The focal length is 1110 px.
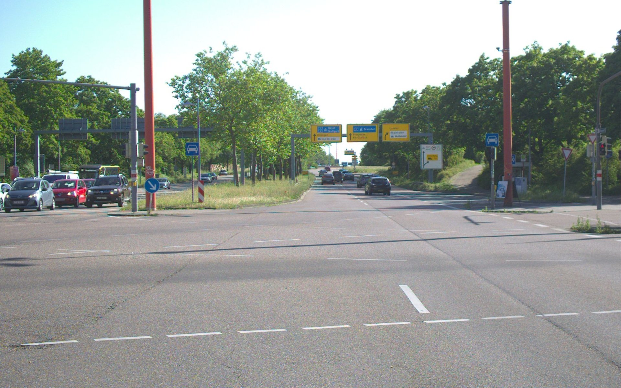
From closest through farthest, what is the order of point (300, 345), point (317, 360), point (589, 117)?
1. point (317, 360)
2. point (300, 345)
3. point (589, 117)

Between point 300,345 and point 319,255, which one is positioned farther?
point 319,255

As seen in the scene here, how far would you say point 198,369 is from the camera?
901 centimetres

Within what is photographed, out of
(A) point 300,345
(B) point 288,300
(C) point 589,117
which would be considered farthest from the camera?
(C) point 589,117

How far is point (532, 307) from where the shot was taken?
13187mm

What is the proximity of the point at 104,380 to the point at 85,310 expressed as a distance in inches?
166

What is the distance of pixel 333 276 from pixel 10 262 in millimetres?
6199

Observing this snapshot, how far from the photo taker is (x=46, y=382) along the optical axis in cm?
845

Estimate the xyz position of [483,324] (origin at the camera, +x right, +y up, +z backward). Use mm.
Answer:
(1839, -1405, -11639)

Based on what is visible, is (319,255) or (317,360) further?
(319,255)

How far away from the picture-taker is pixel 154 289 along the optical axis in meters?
15.0

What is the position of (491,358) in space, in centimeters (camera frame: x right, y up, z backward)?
(159, -145, -961)

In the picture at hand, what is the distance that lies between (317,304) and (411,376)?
15.5 ft

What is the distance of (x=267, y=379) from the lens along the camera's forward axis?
28.2ft

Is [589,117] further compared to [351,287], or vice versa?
[589,117]

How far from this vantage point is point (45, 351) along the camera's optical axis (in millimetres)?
9932

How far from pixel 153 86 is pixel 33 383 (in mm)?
40033

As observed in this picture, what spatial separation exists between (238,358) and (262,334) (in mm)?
1467

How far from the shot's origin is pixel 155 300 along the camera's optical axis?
13.7 m

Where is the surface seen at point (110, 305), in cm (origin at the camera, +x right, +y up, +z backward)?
(-237, -137, -1328)

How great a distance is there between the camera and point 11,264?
1910 cm

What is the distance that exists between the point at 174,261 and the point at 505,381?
11729 mm

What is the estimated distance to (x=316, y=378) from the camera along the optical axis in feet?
28.3
